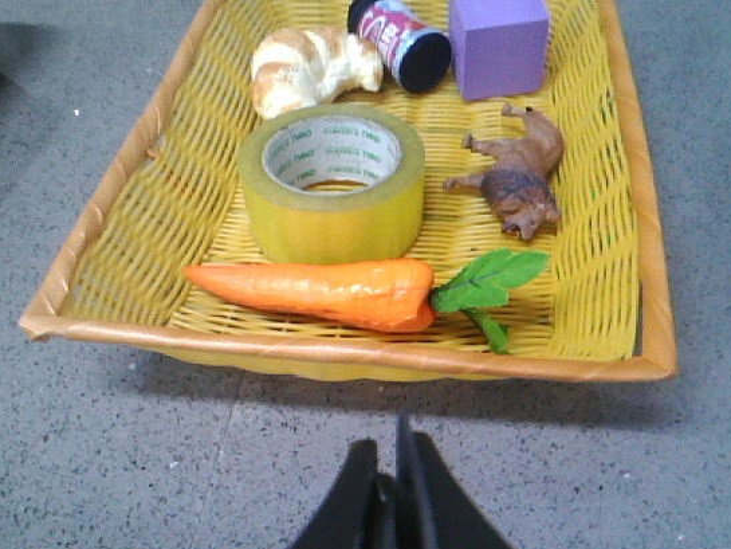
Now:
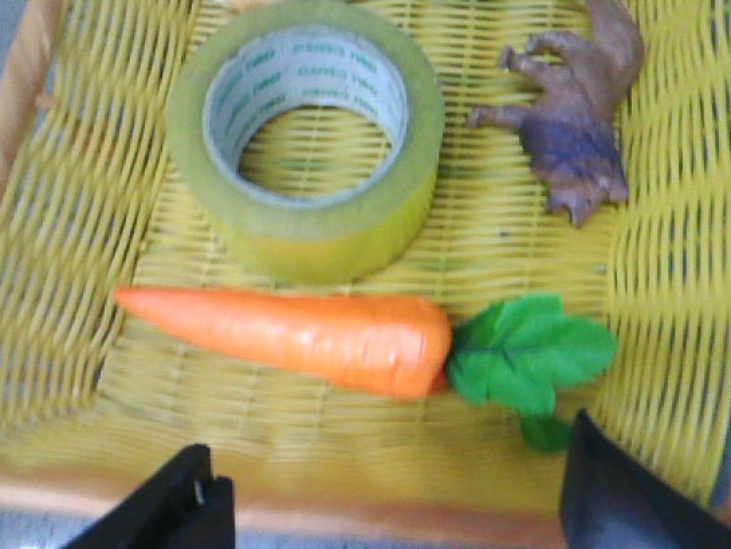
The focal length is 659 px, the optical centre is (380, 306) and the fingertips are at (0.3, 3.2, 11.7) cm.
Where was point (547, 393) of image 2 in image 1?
[503, 293]
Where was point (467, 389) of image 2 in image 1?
[446, 307]
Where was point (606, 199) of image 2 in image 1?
[545, 218]
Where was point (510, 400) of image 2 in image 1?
[476, 303]
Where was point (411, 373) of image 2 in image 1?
[404, 296]
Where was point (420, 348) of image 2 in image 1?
[411, 277]
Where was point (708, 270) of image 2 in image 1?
[615, 235]
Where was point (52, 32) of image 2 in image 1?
[163, 121]
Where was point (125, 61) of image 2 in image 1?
[206, 148]
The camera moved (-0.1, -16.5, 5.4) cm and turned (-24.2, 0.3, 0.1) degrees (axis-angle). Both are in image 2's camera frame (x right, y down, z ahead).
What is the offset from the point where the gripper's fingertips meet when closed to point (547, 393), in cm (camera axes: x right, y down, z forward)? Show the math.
Same point in image 1: (503, 293)
Lens distortion: small
With the camera's turn undone = (503, 293) rotated by (24.2, -0.3, -0.1) degrees = (512, -6)
Disparity in y = -6 - 393 = -399 px
Pixels from centre = -6 - 306 = -312 px
Depth = (focal length · move down - pixels from centre · move ahead) / disparity = (659 · (-16.5) - (-312) · 5.4) / (-399) = (-10873.5 - (-1684.8)) / (-399) = -9188.7 / (-399) = 23.0 cm
Right of the camera = (x - centre x) · depth / focal length = (547 - 380) · 23.0 / 659 = 5.8 cm
Down from the camera = (y - centre y) · depth / focal length = (393 - 306) · 23.0 / 659 = 3.0 cm
From the fingertips = (right, down, depth) - fingertips = (5.8, 3.0, 23.0) - (0.3, 3.2, 11.7) = (5.5, -0.2, 11.3) cm
Is that point where the fingertips would close? no
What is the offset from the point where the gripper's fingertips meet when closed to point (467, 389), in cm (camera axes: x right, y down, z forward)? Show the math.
Same point in image 1: (446, 307)
Lens distortion: small
With the camera's turn undone = (446, 307) rotated by (24.2, -0.3, -0.1) degrees = (448, 11)
Disparity in y = 11 - 389 = -378 px
Pixels from centre = 11 - 306 = -295 px
Depth = (focal length · move down - pixels from centre · move ahead) / disparity = (659 · (-16.5) - (-295) · 5.4) / (-378) = (-10873.5 - (-1593)) / (-378) = -9280.5 / (-378) = 24.6 cm
Right of the camera = (x - centre x) · depth / focal length = (467 - 380) · 24.6 / 659 = 3.2 cm
Down from the camera = (y - centre y) · depth / focal length = (389 - 306) · 24.6 / 659 = 3.1 cm
From the fingertips = (right, down, depth) - fingertips = (3.2, 3.1, 24.6) - (0.3, 3.2, 11.7) = (2.9, -0.1, 12.9) cm
Is that point where the fingertips would close? no
